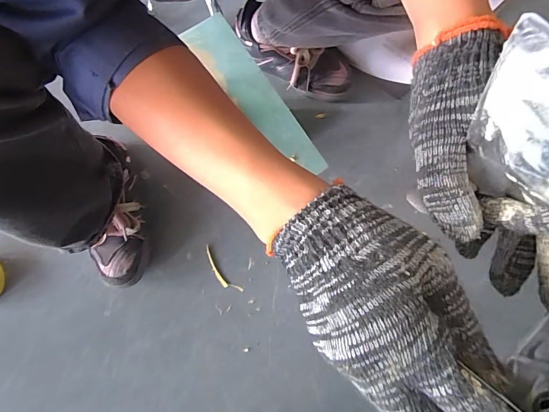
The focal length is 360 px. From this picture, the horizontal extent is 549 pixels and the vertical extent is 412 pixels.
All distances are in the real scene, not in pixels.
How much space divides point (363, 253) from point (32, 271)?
0.680m

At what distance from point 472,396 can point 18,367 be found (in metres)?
0.725

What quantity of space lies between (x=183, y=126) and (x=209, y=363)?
1.757 ft

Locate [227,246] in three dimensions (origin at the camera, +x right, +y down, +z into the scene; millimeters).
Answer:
(-88, 72, 674)

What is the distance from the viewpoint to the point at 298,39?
54.2cm

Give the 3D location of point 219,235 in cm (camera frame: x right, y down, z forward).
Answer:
(-10.3, 5.3, 67.4)

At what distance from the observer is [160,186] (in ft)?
2.226

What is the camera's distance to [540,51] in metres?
0.131

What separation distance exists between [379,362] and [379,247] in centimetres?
5.2

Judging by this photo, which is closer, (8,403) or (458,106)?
(458,106)

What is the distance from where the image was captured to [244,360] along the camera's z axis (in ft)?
2.171

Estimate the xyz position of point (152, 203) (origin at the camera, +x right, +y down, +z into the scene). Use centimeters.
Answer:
(-23.2, -0.6, 67.1)

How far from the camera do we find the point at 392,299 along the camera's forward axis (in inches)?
6.94

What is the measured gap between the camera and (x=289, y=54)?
622 millimetres

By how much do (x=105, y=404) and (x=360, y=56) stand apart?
771mm

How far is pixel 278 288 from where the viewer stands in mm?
669

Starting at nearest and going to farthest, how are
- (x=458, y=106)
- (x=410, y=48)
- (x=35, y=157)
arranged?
(x=458, y=106) < (x=35, y=157) < (x=410, y=48)

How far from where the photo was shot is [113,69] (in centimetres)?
23.6

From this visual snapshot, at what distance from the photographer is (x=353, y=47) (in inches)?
26.04

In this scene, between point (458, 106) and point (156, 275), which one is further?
point (156, 275)

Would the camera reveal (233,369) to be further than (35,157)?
Yes

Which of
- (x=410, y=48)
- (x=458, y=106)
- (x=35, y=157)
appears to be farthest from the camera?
(x=410, y=48)

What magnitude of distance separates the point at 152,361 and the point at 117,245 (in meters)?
0.214
